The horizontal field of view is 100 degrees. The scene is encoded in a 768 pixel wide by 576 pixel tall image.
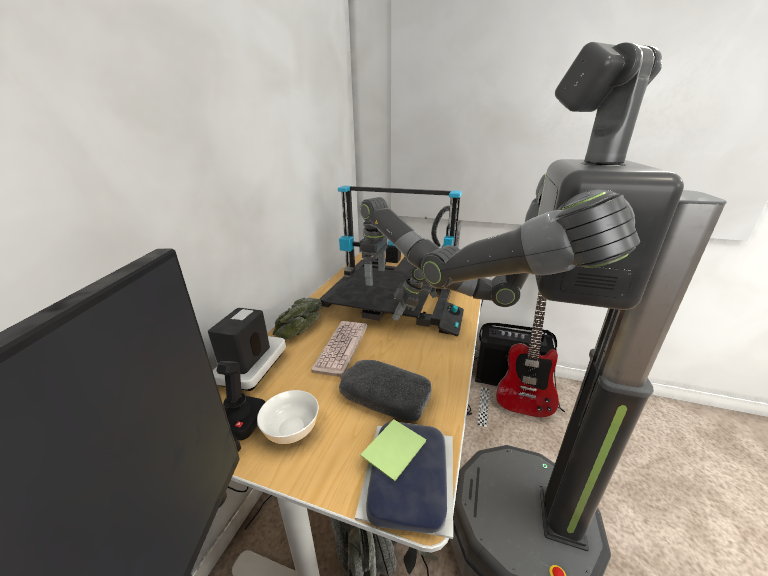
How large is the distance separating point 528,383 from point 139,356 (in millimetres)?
1916

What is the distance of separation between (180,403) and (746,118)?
2173mm

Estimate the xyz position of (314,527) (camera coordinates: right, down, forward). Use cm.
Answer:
(-29.0, 99.9, 134.7)

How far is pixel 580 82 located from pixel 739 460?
2.121 metres

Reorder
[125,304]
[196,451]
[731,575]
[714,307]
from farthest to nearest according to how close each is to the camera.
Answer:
[714,307] > [731,575] > [196,451] > [125,304]

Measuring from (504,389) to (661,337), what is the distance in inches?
49.34

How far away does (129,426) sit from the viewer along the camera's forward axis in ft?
0.852

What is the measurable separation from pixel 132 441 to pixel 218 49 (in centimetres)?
112.7

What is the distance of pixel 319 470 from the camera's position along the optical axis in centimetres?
76.9

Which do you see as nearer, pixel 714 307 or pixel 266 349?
pixel 266 349

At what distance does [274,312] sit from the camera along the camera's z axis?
1400 millimetres

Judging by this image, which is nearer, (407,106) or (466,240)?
(407,106)

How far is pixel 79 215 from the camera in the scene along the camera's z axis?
692mm

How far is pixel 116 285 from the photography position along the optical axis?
0.249 m

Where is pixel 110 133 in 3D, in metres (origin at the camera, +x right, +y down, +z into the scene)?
(-0.615, -0.347, 0.726)

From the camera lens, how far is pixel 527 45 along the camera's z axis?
1.478 meters

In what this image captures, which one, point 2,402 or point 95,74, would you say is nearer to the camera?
point 2,402

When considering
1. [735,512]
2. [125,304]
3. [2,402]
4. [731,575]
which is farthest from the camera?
[735,512]

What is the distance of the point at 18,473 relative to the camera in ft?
0.593

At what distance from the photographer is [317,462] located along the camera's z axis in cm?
78.8

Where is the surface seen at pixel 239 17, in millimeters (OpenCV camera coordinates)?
(-456, -853, 1018)

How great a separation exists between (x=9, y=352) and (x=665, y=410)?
260.9 cm

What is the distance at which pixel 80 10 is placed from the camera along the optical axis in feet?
2.126
